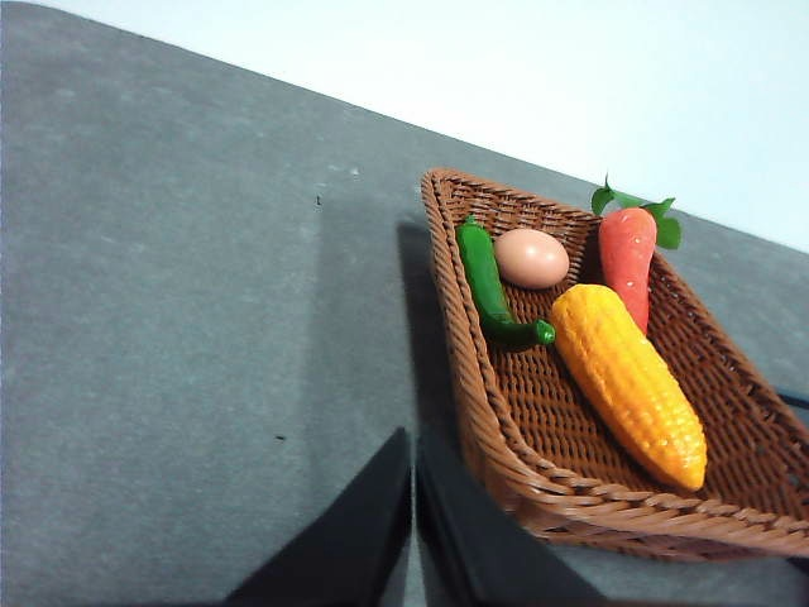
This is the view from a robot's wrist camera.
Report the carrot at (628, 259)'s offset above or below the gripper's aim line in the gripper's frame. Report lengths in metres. Down 0.045 metres
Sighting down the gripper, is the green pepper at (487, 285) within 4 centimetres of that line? No
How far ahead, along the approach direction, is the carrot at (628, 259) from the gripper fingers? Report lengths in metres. 0.298 metres
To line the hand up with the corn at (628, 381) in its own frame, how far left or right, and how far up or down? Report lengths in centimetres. Right 11.7 centimetres / down 7.9 centimetres
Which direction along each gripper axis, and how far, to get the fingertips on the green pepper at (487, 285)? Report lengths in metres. Right 0.046 metres / down 0.047 metres / forward 0.246 metres
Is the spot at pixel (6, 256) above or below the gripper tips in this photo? Above
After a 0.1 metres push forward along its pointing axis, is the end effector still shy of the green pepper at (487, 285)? Yes
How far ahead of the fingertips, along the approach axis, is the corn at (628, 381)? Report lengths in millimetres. 176 millimetres
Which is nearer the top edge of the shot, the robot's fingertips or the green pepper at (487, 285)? The green pepper at (487, 285)
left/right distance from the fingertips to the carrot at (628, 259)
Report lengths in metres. Right 0.155 metres
